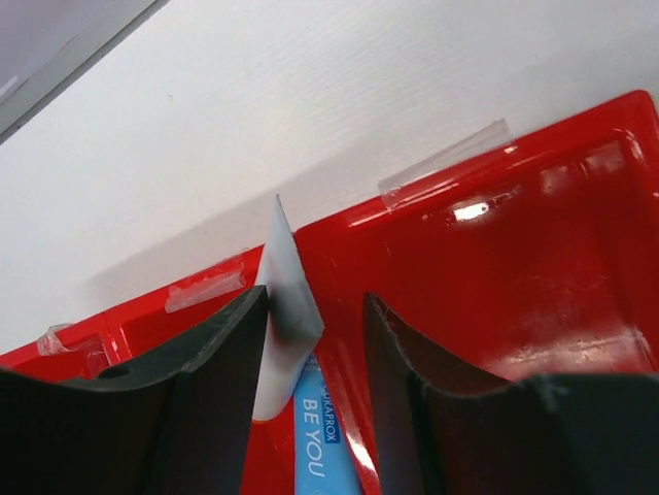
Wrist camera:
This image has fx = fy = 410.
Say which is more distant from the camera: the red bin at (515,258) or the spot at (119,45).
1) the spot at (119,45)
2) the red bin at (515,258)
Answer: 1
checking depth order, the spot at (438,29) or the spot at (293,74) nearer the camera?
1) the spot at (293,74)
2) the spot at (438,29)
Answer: 2
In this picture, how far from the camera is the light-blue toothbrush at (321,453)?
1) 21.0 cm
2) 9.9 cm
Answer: 1
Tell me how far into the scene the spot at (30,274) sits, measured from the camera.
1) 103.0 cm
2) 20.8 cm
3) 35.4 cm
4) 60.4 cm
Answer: 3
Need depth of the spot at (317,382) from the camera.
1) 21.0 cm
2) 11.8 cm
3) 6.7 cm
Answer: 1
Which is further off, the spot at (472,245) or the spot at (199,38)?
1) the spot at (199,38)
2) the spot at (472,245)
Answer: 1
